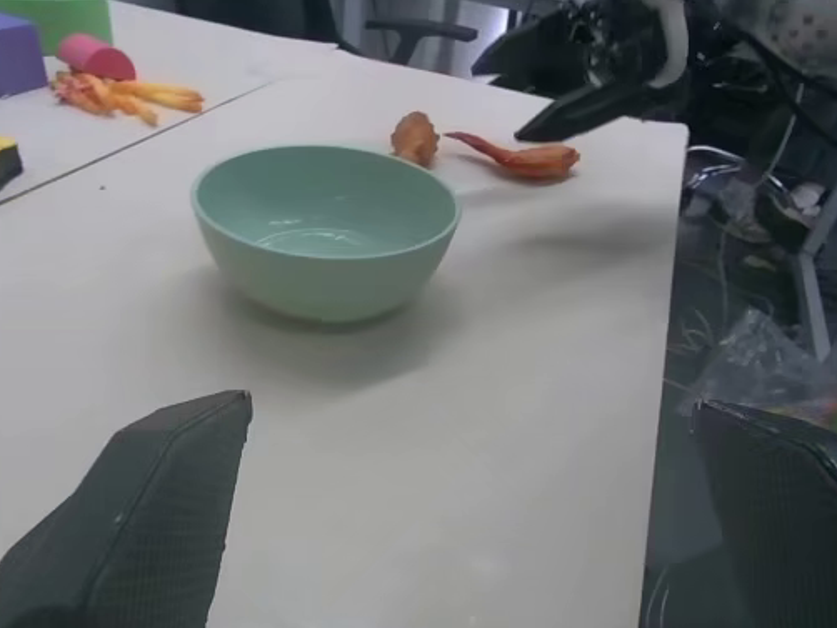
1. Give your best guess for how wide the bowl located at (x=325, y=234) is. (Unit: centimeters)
11.4 centimeters wide.
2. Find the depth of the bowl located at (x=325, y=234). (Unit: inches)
I'd estimate 14.6 inches.
